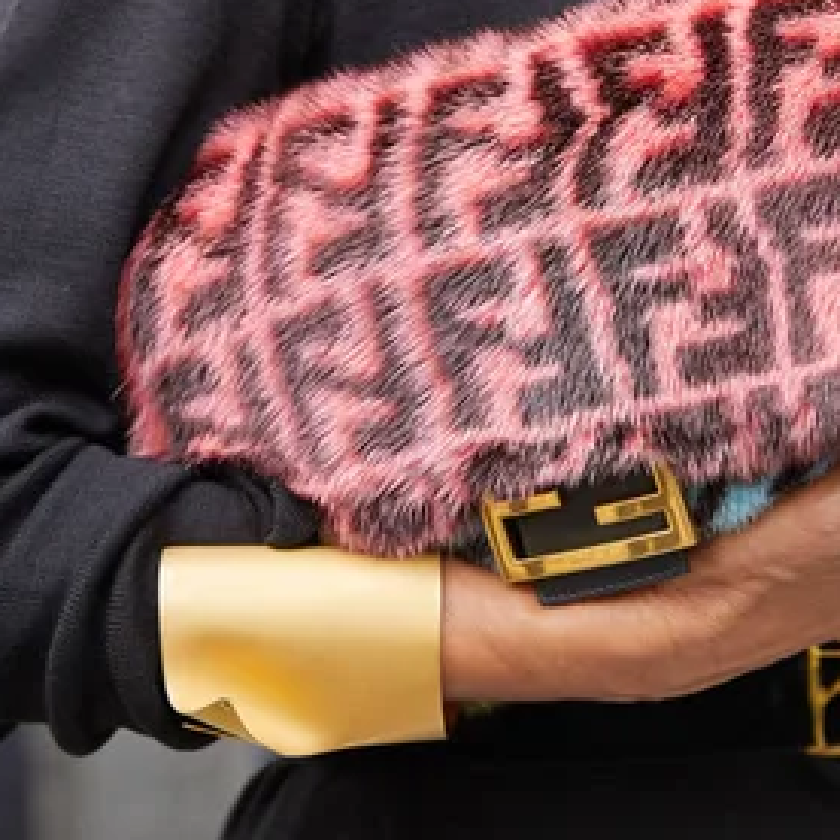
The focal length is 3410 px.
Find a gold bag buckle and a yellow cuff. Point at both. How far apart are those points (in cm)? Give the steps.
Gold bag buckle: pixel (604, 520), depth ≈ 96.3 cm
Yellow cuff: pixel (301, 647), depth ≈ 98.7 cm
Difference across the image ≈ 9.6 cm
Depth difference = 98.7 - 96.3 = 2.4 cm
Distance = √(difference across the image² + depth difference²) = √(9.6² + 2.4²) = 9.9 cm
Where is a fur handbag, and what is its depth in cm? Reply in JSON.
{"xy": [683, 274], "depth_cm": 94.2}
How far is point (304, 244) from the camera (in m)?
1.00
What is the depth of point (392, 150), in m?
0.99
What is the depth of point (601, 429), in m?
0.94
